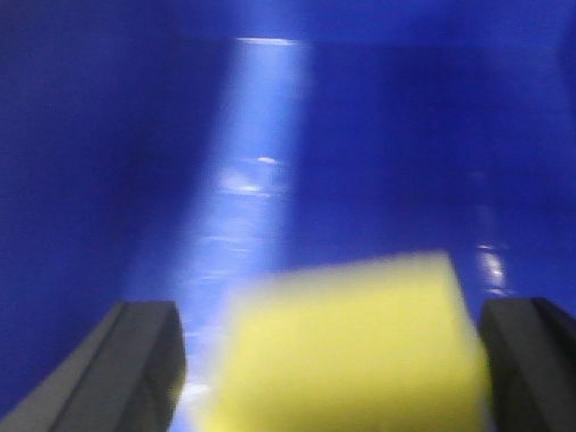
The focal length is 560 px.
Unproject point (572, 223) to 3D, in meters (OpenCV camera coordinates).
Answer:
(0.183, 0.005, 0.359)

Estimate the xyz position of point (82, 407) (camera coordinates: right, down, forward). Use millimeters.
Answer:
(-30, 28, 87)

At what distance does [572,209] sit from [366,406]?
318 millimetres

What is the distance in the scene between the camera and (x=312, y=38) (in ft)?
1.519

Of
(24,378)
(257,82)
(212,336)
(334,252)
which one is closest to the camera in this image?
(24,378)

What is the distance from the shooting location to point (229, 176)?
392 mm

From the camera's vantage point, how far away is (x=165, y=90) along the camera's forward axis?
0.438m

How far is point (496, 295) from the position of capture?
0.339m

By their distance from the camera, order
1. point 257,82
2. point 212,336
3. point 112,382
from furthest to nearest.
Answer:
point 257,82
point 212,336
point 112,382

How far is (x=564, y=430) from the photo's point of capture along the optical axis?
7.7cm

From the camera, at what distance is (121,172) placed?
14.75 inches

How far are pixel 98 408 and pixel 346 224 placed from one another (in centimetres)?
28.8

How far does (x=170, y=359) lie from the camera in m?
0.110

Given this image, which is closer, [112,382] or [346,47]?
[112,382]

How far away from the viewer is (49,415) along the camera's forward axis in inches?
3.31

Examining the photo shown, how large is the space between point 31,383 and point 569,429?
0.266m

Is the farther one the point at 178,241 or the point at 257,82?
the point at 257,82

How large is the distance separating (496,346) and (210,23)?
1.366 feet

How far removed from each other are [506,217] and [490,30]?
0.169 metres

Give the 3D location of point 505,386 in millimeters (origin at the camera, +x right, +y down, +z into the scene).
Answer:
(36, 28, 95)

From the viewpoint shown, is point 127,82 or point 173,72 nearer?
point 127,82

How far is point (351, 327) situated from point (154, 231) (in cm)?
27.2

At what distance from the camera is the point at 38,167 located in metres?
0.280
